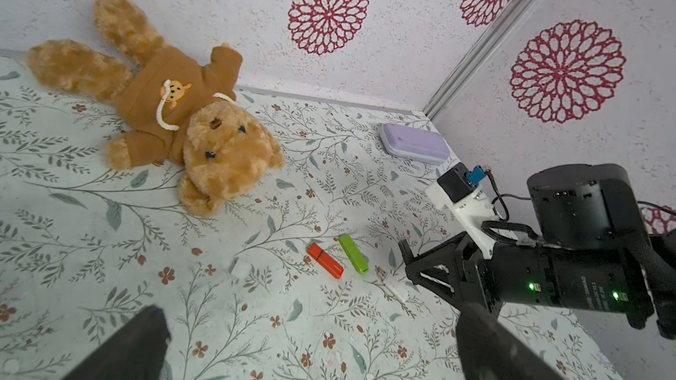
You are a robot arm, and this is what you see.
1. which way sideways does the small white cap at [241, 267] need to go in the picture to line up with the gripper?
right
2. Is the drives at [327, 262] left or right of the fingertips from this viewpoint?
right
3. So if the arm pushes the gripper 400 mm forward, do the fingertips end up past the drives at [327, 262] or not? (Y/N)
Y
